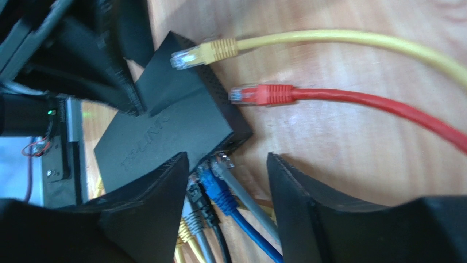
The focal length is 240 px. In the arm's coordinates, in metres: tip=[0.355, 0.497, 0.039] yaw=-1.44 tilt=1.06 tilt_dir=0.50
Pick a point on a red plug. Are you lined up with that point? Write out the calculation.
Red plug: pixel (263, 94)
Where the gripper would land if it went straight down: (245, 156)
Error right in the picture ~ 0.019 m
Error up in the picture ~ 0.040 m
Picture right, in the arm's axes = (cos(yaw), sin(yaw)) = (cos(-1.44), sin(-1.44)) = (0.130, -0.991)
Picture up, in the arm's axes = (-sin(yaw), cos(yaw)) = (0.991, 0.130)
Move = error right * picture right + error up * picture up = 0.019 * (0.130, -0.991) + 0.040 * (0.991, 0.130) = (0.042, -0.014) m
New position = tip + move = (0.355, 0.497) + (0.042, -0.014) = (0.397, 0.483) m
Distance to move = sqrt(0.042**2 + (-0.014)**2) = 0.044 m
Lined up (within 0.02 m)? 0.044 >= 0.02, so no
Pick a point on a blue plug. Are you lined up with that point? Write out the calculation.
Blue plug: pixel (216, 189)
Where the gripper would land if it went straight down: (245, 156)
Error right in the picture ~ -0.010 m
Error up in the picture ~ -0.021 m
Picture right, in the arm's axes = (cos(yaw), sin(yaw)) = (cos(-1.44), sin(-1.44)) = (0.130, -0.991)
Picture up, in the arm's axes = (-sin(yaw), cos(yaw)) = (0.991, 0.130)
Move = error right * picture right + error up * picture up = -0.010 * (0.130, -0.991) + (-0.021) * (0.991, 0.130) = (-0.022, 0.007) m
New position = tip + move = (0.355, 0.497) + (-0.022, 0.007) = (0.333, 0.504) m
Distance to move = sqrt((-0.022)**2 + 0.007**2) = 0.023 m
Lined up (within 0.02 m)? 0.023 >= 0.02, so no
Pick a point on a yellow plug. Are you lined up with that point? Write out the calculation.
Yellow plug: pixel (205, 53)
Where the gripper would land if it went straight down: (245, 156)
Error right in the picture ~ -0.012 m
Error up in the picture ~ 0.067 m
Picture right, in the arm's axes = (cos(yaw), sin(yaw)) = (cos(-1.44), sin(-1.44)) = (0.130, -0.991)
Picture up, in the arm's axes = (-sin(yaw), cos(yaw)) = (0.991, 0.130)
Move = error right * picture right + error up * picture up = -0.012 * (0.130, -0.991) + 0.067 * (0.991, 0.130) = (0.065, 0.021) m
New position = tip + move = (0.355, 0.497) + (0.065, 0.021) = (0.420, 0.518) m
Distance to move = sqrt(0.065**2 + 0.021**2) = 0.068 m
Lined up (within 0.02 m)? 0.068 >= 0.02, so no
